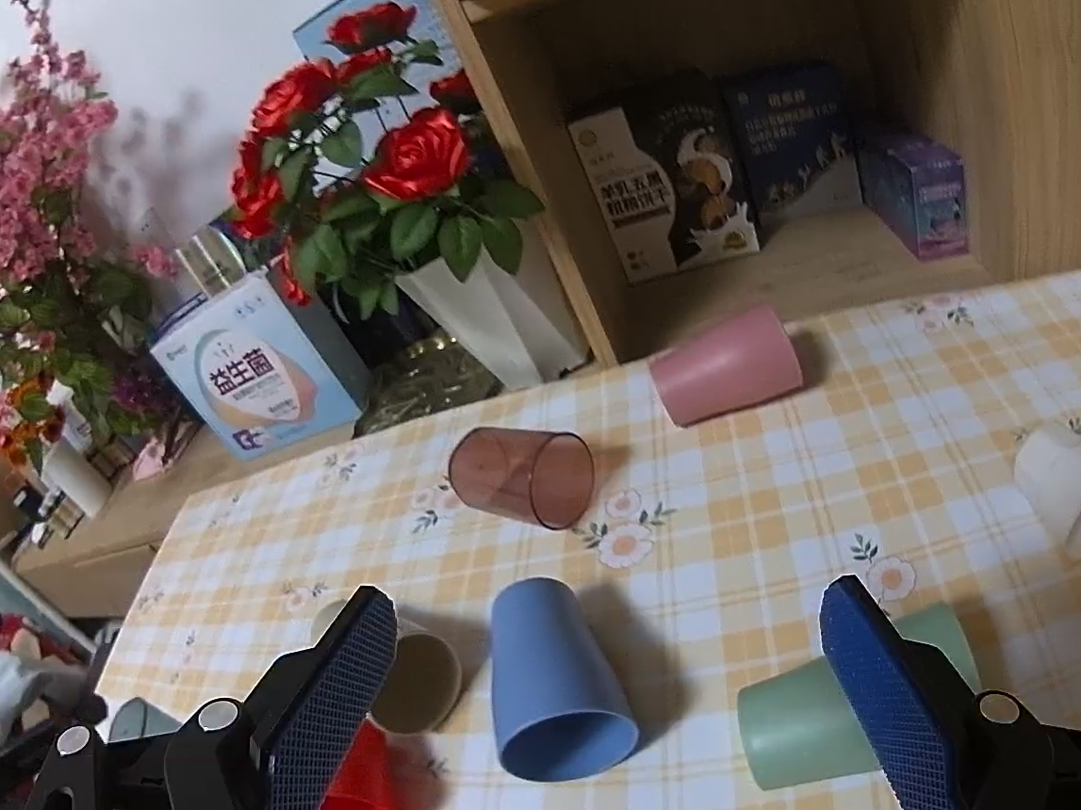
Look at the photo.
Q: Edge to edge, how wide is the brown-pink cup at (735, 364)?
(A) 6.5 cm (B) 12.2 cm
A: (A) 6.5 cm
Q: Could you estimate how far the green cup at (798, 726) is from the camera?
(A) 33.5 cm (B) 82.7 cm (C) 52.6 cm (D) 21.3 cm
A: (D) 21.3 cm
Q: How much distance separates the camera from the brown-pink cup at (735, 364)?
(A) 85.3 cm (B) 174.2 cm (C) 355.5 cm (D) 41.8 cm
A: (D) 41.8 cm
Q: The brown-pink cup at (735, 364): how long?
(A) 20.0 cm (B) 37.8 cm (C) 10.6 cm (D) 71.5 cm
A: (C) 10.6 cm
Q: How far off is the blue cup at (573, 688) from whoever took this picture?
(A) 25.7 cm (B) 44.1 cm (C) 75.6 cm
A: (A) 25.7 cm
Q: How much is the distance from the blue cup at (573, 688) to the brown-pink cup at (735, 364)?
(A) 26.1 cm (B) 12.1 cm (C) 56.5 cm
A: (A) 26.1 cm
